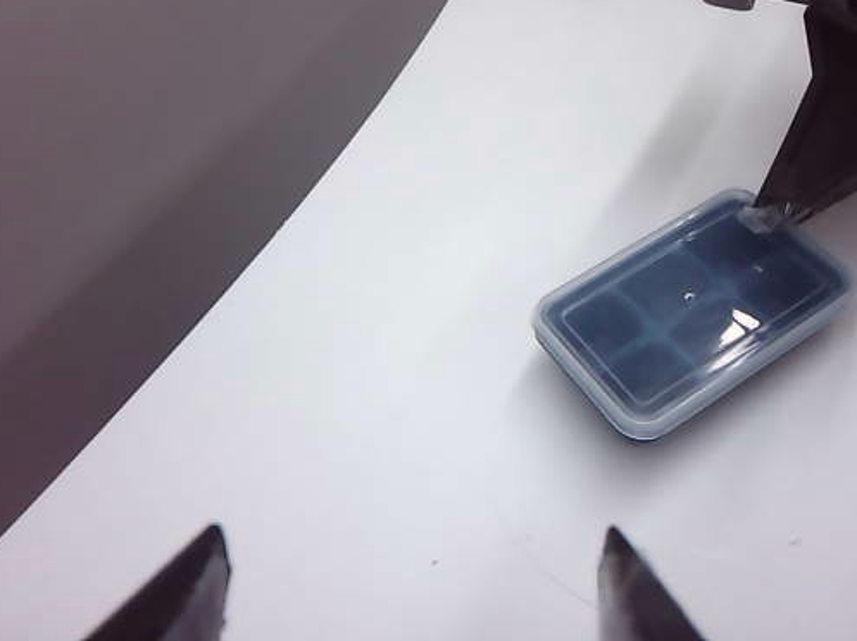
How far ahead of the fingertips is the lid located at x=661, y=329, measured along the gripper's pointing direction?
approx. 6.9 in

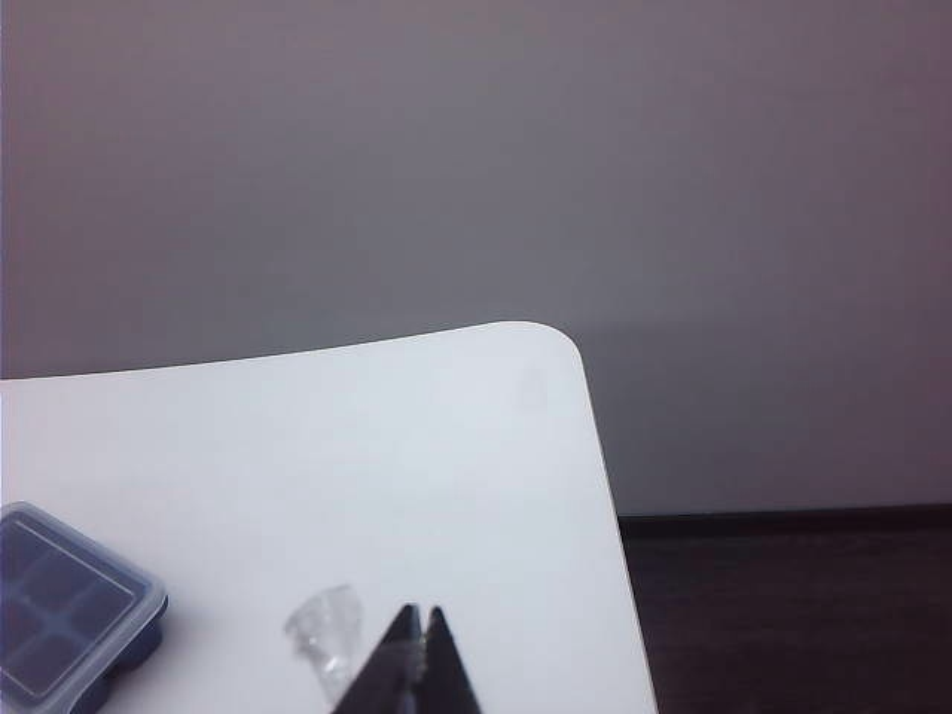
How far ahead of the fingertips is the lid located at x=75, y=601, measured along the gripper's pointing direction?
approx. 5.1 in

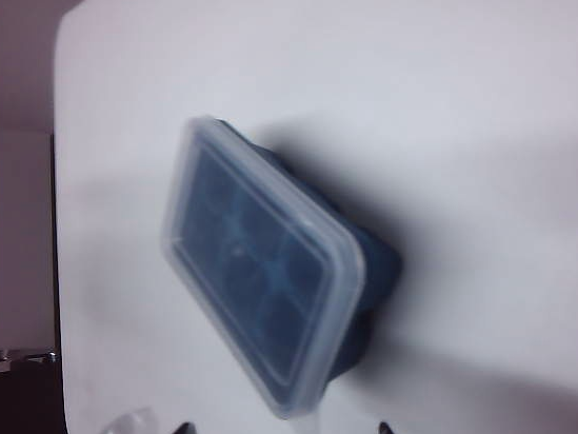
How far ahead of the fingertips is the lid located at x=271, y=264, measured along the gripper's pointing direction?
approx. 3.1 in

